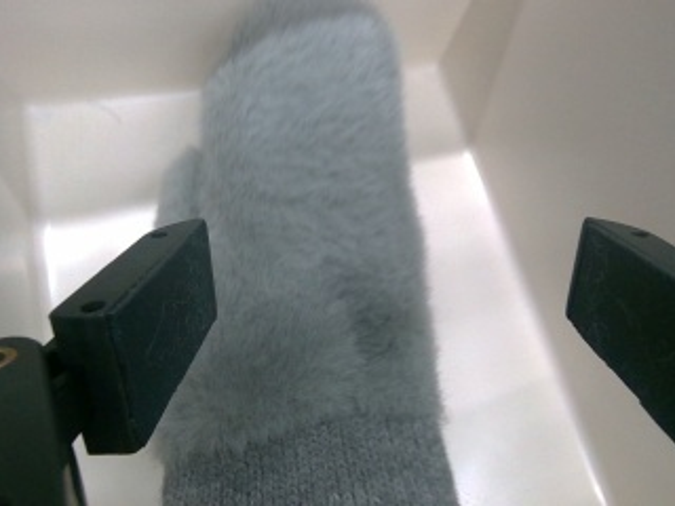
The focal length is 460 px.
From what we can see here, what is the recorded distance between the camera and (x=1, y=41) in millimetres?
182

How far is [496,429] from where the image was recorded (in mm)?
198

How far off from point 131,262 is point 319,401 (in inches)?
4.38

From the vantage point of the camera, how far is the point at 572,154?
18.2cm

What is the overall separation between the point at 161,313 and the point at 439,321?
0.151m

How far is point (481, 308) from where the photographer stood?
21.6cm

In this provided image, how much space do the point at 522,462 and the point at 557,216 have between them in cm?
10.9

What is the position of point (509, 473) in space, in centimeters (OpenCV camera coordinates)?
(7.4, 9.5, 19.2)

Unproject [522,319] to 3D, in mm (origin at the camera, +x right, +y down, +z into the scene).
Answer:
(90, 32, 217)

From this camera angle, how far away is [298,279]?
0.191 meters

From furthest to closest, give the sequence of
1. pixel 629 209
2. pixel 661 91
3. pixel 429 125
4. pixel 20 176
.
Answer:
pixel 429 125
pixel 20 176
pixel 629 209
pixel 661 91

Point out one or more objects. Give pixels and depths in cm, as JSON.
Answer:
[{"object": "grey fuzzy mitten", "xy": [311, 277], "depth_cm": 19.3}, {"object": "white box", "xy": [572, 127], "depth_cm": 17.9}]

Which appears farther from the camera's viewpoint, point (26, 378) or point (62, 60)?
point (62, 60)

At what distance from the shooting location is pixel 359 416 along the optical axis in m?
0.175

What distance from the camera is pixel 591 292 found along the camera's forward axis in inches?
3.65

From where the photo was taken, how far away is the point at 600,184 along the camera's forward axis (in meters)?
0.173

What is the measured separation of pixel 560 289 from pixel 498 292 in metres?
0.028

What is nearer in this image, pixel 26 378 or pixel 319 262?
pixel 26 378
